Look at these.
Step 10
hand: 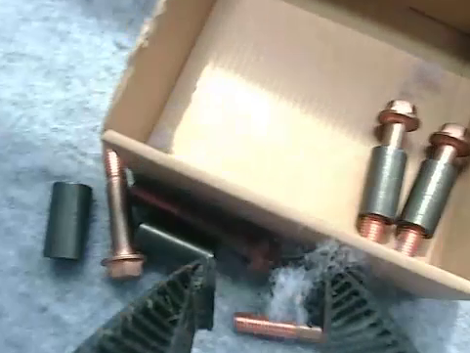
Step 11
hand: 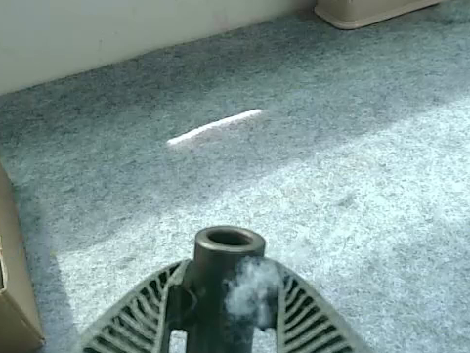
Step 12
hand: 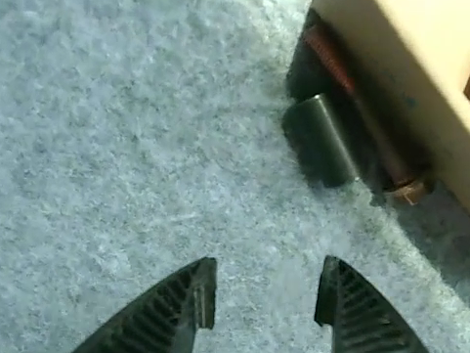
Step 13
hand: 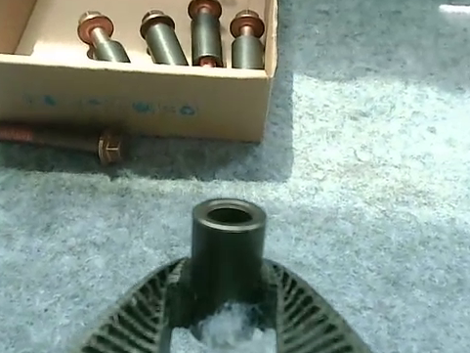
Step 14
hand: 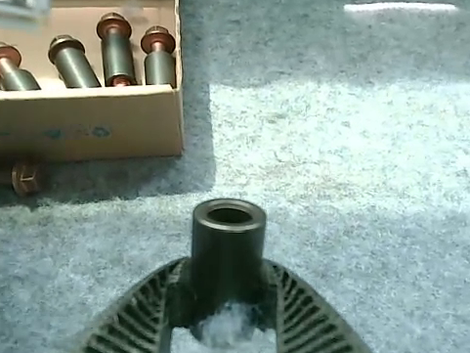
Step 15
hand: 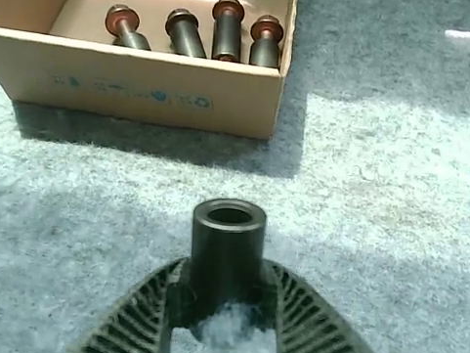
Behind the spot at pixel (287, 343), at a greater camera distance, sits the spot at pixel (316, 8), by 21.9 centimeters.
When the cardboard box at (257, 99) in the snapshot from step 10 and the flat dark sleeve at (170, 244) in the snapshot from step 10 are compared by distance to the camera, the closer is the flat dark sleeve.
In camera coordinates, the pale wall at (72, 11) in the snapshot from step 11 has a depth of 41.2 centimeters.
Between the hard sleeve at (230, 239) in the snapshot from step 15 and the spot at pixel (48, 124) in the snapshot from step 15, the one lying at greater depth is the spot at pixel (48, 124) in the snapshot from step 15.
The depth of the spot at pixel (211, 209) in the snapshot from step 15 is 10.7 centimeters.
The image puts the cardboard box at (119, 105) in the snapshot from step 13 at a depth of 21.8 centimeters.
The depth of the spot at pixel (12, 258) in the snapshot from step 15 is 20.9 centimeters.
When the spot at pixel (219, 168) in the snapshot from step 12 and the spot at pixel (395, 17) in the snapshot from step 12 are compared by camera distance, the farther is the spot at pixel (219, 168) in the snapshot from step 12.
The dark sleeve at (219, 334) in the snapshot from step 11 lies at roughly 10.9 centimeters from the camera.
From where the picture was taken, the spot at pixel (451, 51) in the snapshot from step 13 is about 27.5 centimeters away.
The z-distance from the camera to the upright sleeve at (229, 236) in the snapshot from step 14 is 9.8 centimeters.
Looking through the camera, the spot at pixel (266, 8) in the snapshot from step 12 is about 16.5 centimeters away.
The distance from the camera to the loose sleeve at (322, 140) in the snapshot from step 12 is 15.9 centimeters.
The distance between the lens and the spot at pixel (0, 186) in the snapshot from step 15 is 22.9 centimeters.
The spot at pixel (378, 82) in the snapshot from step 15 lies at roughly 27.5 centimeters from the camera.
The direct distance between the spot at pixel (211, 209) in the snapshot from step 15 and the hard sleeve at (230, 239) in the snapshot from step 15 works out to 1.2 centimeters.
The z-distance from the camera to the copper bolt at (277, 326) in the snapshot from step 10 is 19.3 centimeters.
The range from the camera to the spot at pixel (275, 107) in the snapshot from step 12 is 17.0 centimeters.
